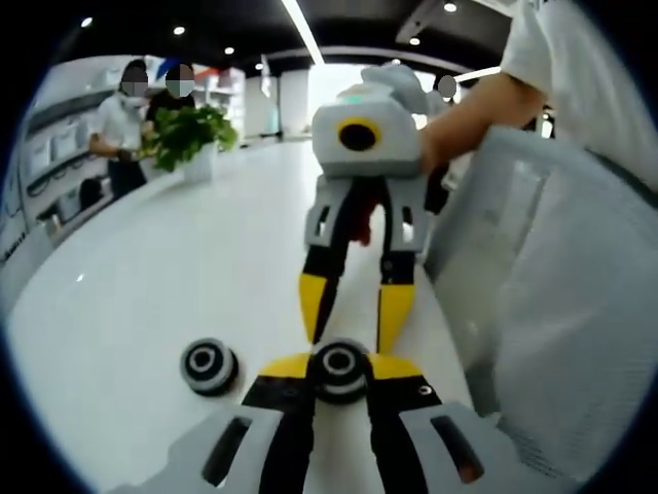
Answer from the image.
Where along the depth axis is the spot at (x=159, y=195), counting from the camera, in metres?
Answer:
Around 0.553 metres
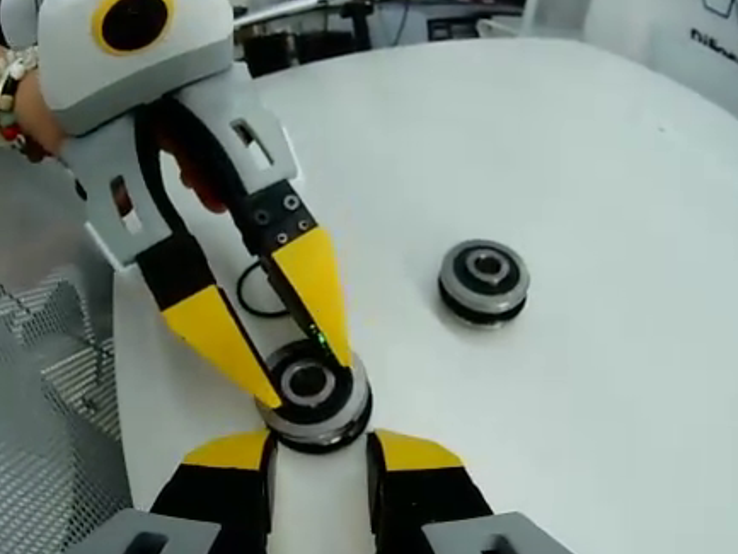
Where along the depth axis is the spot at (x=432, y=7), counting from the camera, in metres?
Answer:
Around 1.585 metres
